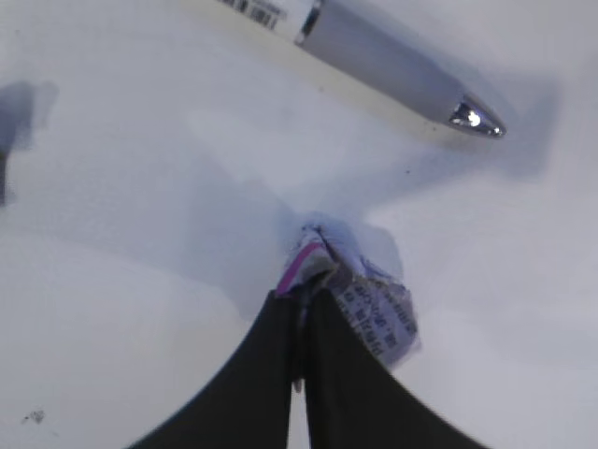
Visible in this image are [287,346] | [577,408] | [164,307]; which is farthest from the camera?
[577,408]

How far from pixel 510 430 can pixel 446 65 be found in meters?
0.13

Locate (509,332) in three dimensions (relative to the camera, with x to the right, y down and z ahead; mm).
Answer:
(66, 40, 147)

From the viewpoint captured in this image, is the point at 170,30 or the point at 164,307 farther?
the point at 164,307

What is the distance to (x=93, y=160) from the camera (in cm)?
11.9

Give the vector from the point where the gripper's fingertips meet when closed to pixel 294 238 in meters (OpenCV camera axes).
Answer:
(-0.001, -0.017, 0.009)

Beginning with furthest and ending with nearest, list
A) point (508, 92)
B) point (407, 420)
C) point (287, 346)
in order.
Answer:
point (508, 92) → point (287, 346) → point (407, 420)

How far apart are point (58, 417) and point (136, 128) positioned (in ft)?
0.34

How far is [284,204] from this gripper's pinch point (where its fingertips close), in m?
0.03

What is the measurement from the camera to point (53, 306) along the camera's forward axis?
13.6 centimetres

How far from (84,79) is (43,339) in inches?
3.19

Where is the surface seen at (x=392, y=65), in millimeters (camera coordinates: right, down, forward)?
(21, -32, 103)

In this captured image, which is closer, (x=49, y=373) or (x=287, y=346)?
(x=287, y=346)

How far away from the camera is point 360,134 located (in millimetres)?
119

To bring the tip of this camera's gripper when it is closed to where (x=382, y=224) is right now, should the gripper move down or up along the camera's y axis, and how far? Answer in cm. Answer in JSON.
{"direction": "up", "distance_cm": 2.1}

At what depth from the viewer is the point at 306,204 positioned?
0.13 meters

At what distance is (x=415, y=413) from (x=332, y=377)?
1.6 cm

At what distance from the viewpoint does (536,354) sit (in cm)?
15.1

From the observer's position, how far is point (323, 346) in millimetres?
88

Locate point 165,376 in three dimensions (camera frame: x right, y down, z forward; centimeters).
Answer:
(-4.3, 5.5, 14.8)

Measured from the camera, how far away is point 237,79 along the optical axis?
0.367ft

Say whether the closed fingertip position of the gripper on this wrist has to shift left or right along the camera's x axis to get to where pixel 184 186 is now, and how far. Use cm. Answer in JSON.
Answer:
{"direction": "left", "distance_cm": 3.0}

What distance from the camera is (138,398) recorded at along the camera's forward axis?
0.497 ft

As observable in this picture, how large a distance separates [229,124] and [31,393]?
111 millimetres

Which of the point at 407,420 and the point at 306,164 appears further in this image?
the point at 306,164

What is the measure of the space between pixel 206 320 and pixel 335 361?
0.222 feet

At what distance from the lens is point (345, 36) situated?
3.95 inches
